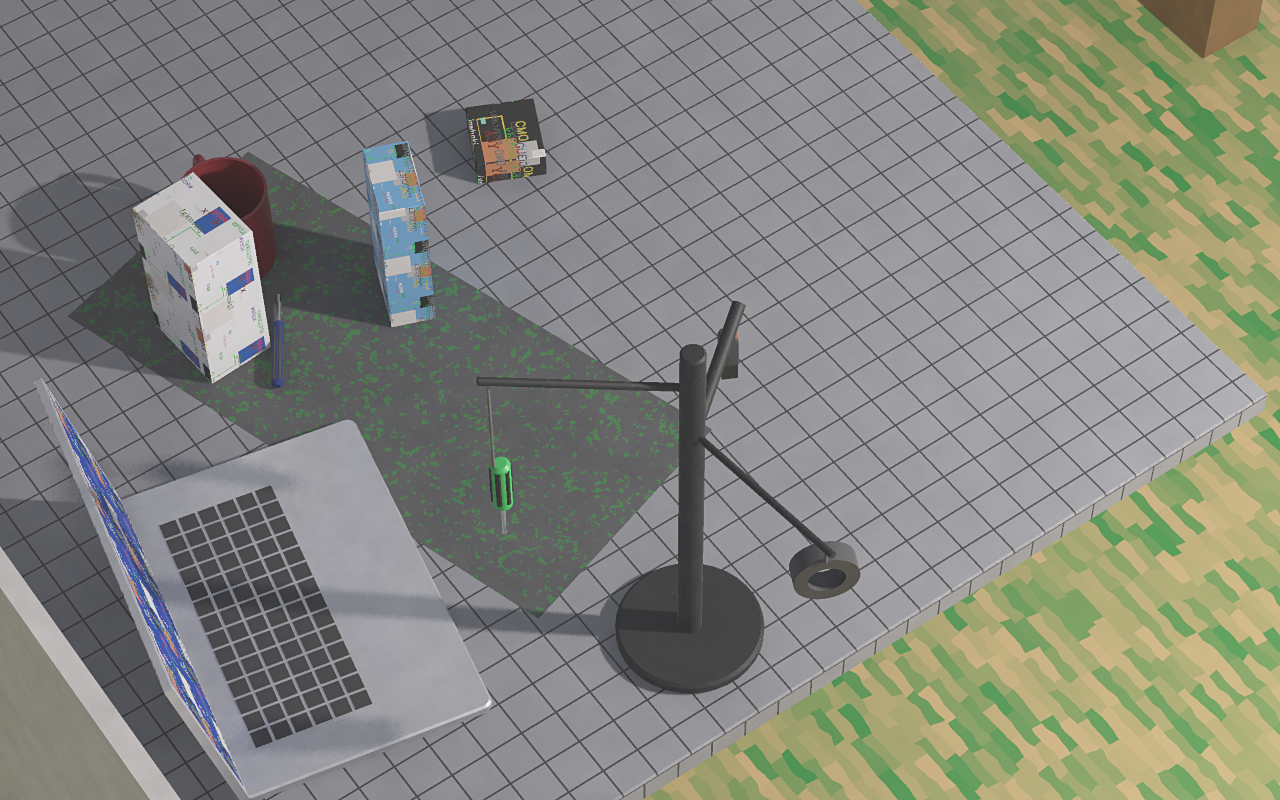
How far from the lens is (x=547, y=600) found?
291.1 centimetres

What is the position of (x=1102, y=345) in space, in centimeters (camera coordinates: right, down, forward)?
(45.2, -5.3, 308.6)

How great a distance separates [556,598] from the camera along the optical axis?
9.556 ft

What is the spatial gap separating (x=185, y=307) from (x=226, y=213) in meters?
0.10

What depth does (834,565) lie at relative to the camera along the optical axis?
101.36 inches

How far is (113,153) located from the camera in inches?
127.69

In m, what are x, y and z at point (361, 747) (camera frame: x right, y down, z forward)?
(-0.247, 0.309, 2.805)

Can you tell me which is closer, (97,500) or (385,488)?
(97,500)

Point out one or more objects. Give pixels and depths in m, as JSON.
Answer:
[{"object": "box", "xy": [202, 277], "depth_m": 2.943}]

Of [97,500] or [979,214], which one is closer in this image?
[97,500]

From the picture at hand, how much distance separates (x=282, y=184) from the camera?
3217 mm

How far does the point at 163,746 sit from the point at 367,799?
7.60 inches

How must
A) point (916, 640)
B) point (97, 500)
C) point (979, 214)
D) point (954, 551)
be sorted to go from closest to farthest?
1. point (97, 500)
2. point (954, 551)
3. point (979, 214)
4. point (916, 640)

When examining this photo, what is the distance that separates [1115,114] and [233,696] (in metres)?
2.09

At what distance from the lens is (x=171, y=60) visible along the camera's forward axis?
10.895ft

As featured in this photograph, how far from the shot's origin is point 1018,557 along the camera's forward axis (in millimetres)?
2955

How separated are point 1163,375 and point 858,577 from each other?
1.958 feet

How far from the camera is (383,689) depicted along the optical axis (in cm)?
284.1
